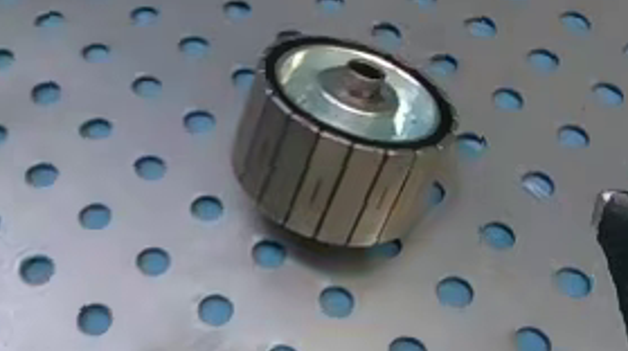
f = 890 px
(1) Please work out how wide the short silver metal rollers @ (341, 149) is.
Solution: About 3.6 centimetres
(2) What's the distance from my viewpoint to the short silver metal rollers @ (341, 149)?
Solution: About 15.3 centimetres
